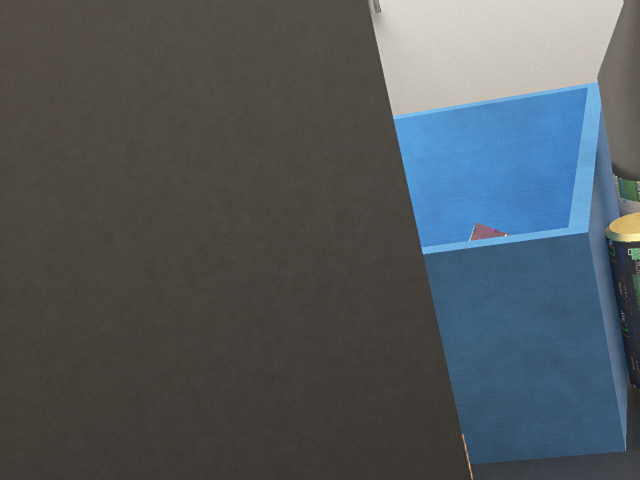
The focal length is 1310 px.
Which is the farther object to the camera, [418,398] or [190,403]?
[418,398]

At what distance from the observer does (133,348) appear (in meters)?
0.514

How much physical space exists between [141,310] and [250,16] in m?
0.127

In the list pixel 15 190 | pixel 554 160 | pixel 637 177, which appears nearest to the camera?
pixel 15 190

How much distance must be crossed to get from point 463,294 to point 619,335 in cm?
17.1

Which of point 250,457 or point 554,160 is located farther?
point 554,160

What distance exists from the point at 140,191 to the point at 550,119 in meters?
0.812

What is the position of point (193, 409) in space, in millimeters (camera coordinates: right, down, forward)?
(-52, 69, 535)

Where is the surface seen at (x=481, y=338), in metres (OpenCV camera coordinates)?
(0.115, 0.070, 0.934)

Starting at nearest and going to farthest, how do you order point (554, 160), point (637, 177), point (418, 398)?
point (418, 398) → point (637, 177) → point (554, 160)

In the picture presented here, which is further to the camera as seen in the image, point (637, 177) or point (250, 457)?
point (637, 177)

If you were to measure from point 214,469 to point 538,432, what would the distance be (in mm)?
456

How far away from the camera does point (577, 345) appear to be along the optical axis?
920mm

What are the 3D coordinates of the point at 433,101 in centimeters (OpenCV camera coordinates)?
(17.6, -21.5, 203.7)

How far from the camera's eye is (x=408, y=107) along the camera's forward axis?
2.037 meters

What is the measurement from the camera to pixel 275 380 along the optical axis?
56.1 cm

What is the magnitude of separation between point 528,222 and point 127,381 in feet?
2.762

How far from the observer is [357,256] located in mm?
584

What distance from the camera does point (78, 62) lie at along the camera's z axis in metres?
0.485

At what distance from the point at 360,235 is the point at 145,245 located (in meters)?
0.112

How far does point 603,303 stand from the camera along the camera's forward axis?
3.044ft

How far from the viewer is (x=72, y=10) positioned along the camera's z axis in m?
0.481

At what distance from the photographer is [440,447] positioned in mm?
632
